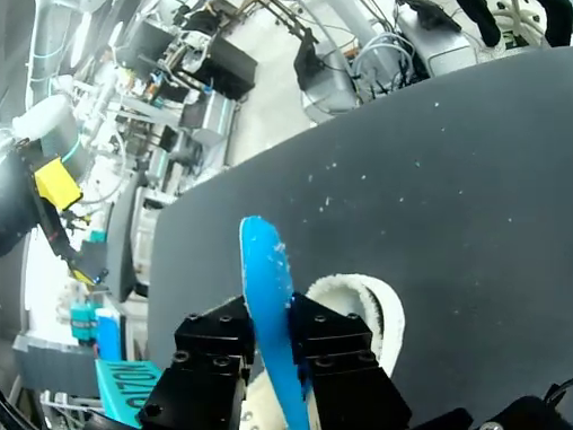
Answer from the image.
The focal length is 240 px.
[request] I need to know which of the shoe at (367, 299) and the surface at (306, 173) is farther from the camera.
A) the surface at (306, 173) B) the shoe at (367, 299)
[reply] A
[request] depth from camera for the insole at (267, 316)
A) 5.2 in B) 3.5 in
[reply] B
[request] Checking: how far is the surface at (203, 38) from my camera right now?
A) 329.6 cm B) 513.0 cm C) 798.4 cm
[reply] A
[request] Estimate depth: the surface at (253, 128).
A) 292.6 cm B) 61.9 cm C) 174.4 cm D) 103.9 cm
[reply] C
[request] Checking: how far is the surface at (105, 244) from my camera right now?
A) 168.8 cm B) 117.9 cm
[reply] A
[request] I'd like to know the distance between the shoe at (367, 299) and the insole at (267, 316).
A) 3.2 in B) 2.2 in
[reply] A
